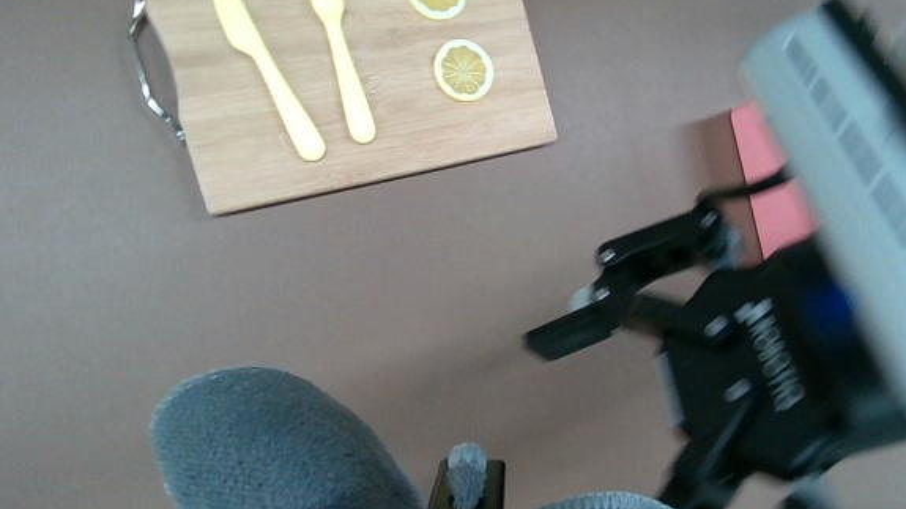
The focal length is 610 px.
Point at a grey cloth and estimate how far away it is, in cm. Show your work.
Pixel: (271, 467)
Edge pixels: (177, 507), (369, 427)
Size in pixels = √((369 - 177)² + (507 - 427)²) = 208 px
Actual size ≈ 5.6 cm
Distance = focal length · actual size / size in pixels = 610 · 5.6 / 208 = 16.4 cm
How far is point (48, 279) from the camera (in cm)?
44.7
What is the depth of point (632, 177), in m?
0.708
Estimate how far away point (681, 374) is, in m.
0.229
